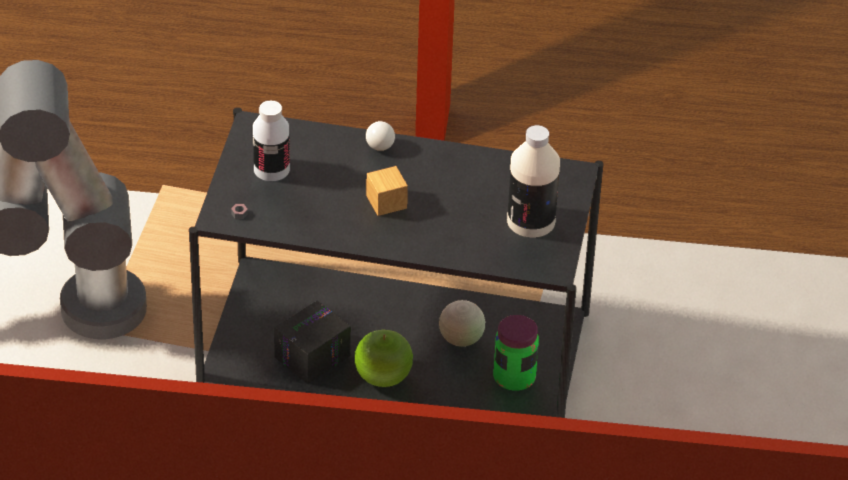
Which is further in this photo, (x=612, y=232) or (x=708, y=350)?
(x=612, y=232)

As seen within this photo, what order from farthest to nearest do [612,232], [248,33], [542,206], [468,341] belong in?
1. [248,33]
2. [612,232]
3. [468,341]
4. [542,206]

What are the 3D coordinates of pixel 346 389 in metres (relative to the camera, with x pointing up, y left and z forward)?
(-0.213, 0.110, 3.855)

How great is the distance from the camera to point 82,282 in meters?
3.895

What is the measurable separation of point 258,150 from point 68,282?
42.9 centimetres

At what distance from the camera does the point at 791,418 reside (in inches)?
151.67

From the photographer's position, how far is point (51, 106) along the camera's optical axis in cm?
363.9

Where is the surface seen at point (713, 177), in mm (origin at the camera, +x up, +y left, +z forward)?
(129, -595, 5567)

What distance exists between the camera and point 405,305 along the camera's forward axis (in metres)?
3.979

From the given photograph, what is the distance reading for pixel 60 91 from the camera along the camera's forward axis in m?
3.681

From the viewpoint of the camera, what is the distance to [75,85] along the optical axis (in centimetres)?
572.6

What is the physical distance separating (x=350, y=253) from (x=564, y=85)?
218.7 cm

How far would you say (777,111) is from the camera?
18.771ft

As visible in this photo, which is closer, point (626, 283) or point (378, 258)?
point (378, 258)

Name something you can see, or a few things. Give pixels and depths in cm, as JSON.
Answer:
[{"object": "ball", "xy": [380, 136], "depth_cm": 376.4}, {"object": "block", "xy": [387, 190], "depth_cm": 367.1}]

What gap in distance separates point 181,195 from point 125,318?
1.005 feet

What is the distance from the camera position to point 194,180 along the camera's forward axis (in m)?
5.522

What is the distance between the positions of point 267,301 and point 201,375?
18.0 centimetres
